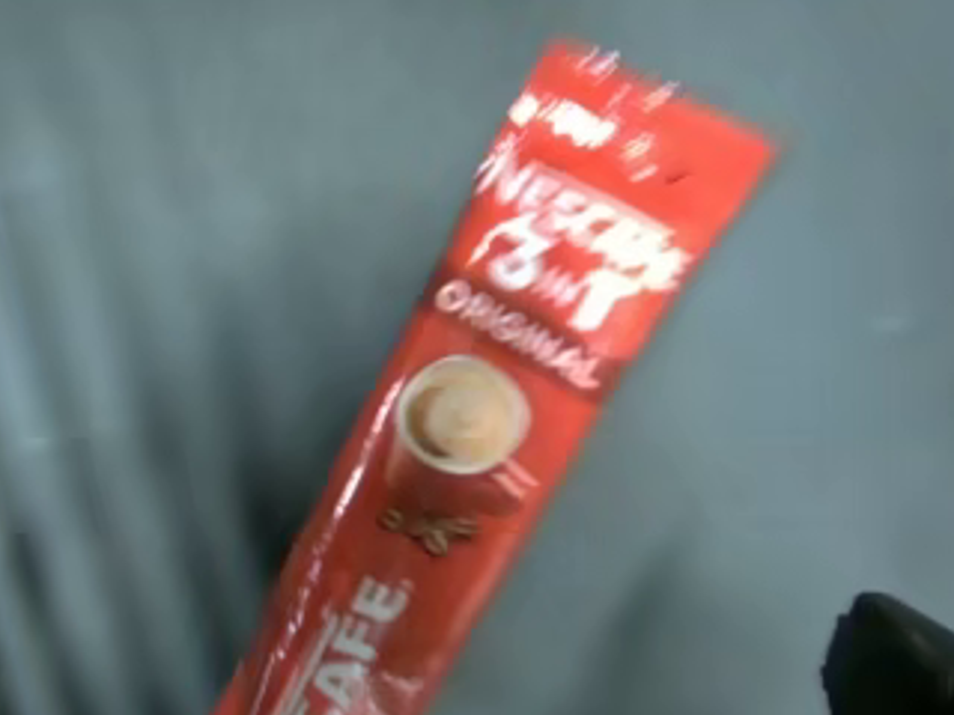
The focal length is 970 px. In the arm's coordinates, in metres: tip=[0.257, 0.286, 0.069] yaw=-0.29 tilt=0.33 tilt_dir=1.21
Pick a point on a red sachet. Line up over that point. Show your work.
Red sachet: at (618, 177)
Spot straight below the gripper: (364, 508)
Offset right in the image ≈ 0.036 m
Offset up in the image ≈ 0.047 m
Image right, in the arm's axes = (cos(yaw), sin(yaw)) = (cos(-0.29), sin(-0.29)) = (0.958, -0.286)
Image up, in the arm's axes = (-sin(yaw), cos(yaw)) = (0.286, 0.958)
Move = offset right · image right + offset up · image up = 0.036 · (0.958, -0.286) + 0.047 · (0.286, 0.958) = (0.048, 0.035) m
Goal = tip + move = (0.257, 0.286) + (0.048, 0.035) = (0.305, 0.321) m
Distance to move = √(0.048² + 0.035²) = 0.059 m
Already lined up (within 0.02 m)? 0.059 ≥ 0.02, so no
